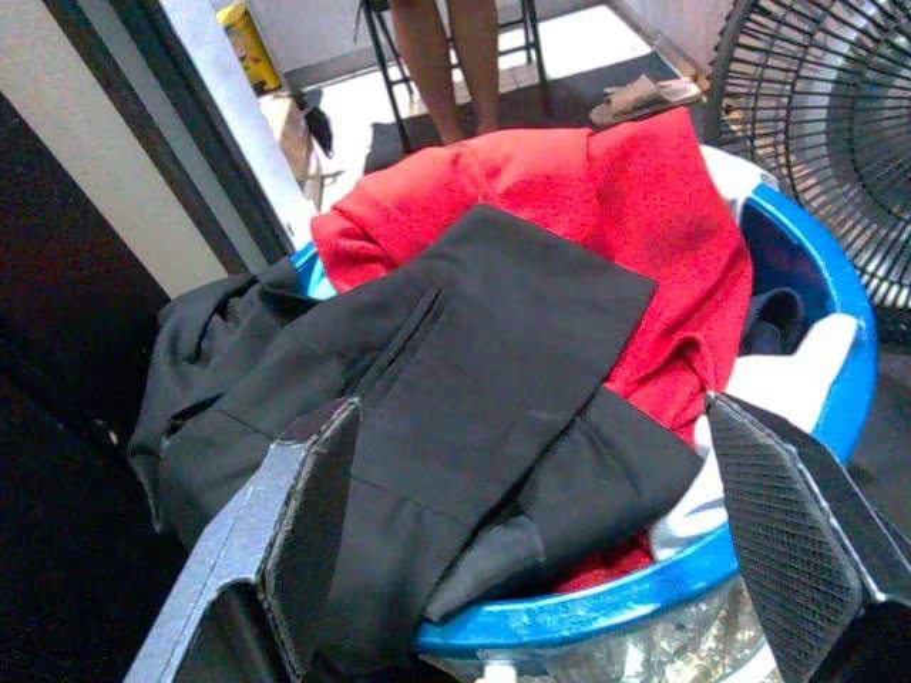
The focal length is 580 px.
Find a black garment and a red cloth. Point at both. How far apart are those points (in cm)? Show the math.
Black garment: at (473, 352), depth ≈ 28.2 cm
Red cloth: at (628, 191), depth ≈ 32.5 cm
Offset in the image plane ≈ 12.6 cm
Depth offset = 32.5 - 28.2 = 4.3 cm
Distance = √(offset in the image plane² + depth offset²) = √(12.6² + 4.3²) = 13.3 cm
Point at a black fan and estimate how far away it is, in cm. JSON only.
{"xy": [812, 81], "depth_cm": 37.0}
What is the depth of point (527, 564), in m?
0.20
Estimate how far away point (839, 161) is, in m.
0.39
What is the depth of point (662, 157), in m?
0.31
